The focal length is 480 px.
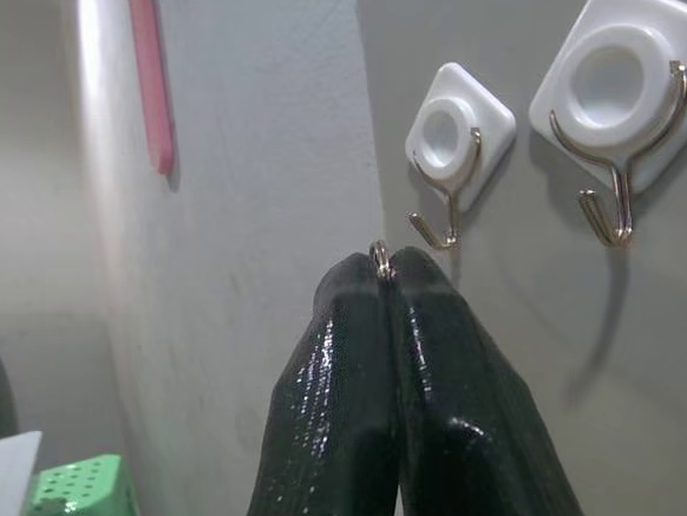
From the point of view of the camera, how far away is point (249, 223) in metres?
0.361

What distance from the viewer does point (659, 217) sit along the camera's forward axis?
111 millimetres

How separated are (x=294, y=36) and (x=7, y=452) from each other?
0.992 meters

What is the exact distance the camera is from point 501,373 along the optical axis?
0.066 m

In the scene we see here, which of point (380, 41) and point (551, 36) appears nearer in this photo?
point (551, 36)

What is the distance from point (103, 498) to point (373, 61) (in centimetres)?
103.4

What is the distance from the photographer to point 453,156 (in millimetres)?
156

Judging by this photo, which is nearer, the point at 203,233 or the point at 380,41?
the point at 380,41

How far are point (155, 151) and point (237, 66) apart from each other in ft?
0.807

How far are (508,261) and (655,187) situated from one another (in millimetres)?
50

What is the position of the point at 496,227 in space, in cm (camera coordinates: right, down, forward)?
(5.0, -1.0, 15.6)

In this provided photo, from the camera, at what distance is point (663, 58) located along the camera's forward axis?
9.9cm

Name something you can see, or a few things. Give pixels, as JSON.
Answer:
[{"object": "key ring", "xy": [378, 255]}]

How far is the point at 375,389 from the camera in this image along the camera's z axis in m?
0.063

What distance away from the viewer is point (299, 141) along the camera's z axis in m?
0.271

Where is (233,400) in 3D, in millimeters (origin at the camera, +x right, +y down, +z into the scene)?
(-110, 141, 482)

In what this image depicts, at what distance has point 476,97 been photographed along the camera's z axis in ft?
0.488

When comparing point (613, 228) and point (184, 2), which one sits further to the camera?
point (184, 2)
